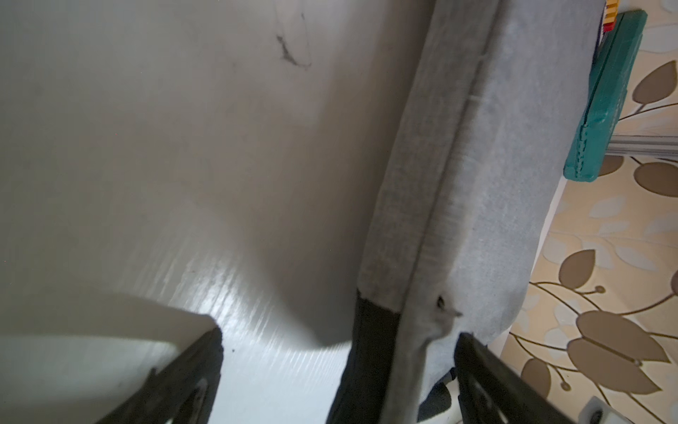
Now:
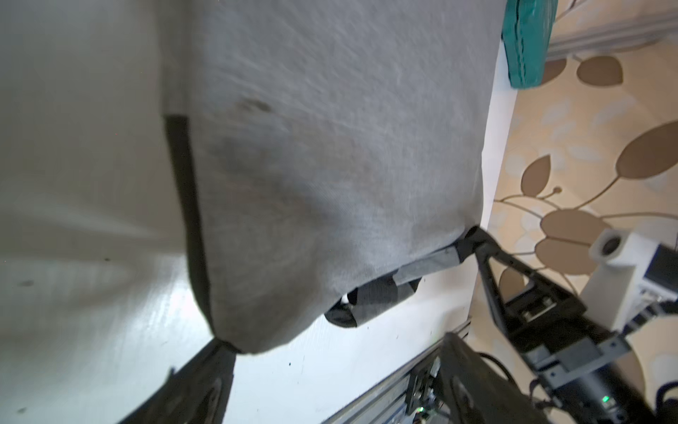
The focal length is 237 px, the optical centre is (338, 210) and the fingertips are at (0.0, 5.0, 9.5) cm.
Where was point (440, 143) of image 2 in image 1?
[513, 256]
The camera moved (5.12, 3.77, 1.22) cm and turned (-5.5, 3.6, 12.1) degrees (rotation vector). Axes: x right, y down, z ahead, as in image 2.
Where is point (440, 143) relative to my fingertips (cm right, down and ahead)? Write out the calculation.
In image 1: (513, 256)
Lens distortion: small, but non-square pixels can throw off triangulation
Estimated depth ≈ 17.7 cm
Right of the camera ≈ 7.6 cm
Down from the camera ≈ -4.7 cm
Offset = (right, down, depth) - fingertips = (7.6, -4.7, 17.7) - (0.0, 5.0, 9.5) = (7.6, -9.7, 8.2) cm
Between the fingers? no
